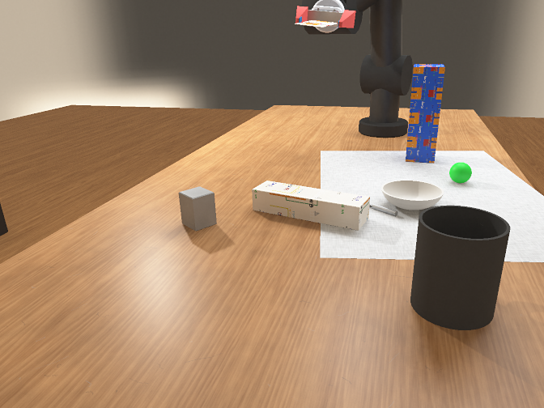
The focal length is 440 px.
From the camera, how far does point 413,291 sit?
1.505ft

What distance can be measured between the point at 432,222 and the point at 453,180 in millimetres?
397

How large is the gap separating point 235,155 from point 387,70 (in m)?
0.46

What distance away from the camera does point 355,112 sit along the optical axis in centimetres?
155.0

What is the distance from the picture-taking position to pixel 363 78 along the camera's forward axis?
1165mm

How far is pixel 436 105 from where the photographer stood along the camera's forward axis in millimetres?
902

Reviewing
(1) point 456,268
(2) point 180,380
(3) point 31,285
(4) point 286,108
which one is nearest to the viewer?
(2) point 180,380

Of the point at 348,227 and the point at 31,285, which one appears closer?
the point at 31,285

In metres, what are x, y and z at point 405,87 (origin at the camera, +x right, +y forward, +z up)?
(0.361, 1.162, 0.312)

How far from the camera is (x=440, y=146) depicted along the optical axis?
1082mm

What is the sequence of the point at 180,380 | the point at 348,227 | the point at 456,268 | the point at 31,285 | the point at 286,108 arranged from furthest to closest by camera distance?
the point at 286,108, the point at 348,227, the point at 31,285, the point at 456,268, the point at 180,380

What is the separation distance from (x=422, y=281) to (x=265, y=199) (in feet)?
1.07

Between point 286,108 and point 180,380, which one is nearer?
point 180,380

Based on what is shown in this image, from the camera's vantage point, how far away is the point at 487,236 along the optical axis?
0.45 m

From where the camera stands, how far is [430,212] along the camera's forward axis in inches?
18.09

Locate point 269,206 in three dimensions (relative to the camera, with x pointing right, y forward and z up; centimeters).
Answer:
(-0.3, 70.8, -0.5)

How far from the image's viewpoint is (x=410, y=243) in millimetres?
600

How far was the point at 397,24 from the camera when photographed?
1078mm

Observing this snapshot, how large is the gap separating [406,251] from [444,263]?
6.75 inches

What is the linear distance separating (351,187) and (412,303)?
382 mm

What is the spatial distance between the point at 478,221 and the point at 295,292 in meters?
0.21

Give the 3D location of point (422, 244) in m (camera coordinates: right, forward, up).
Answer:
(0.149, 0.428, -0.041)
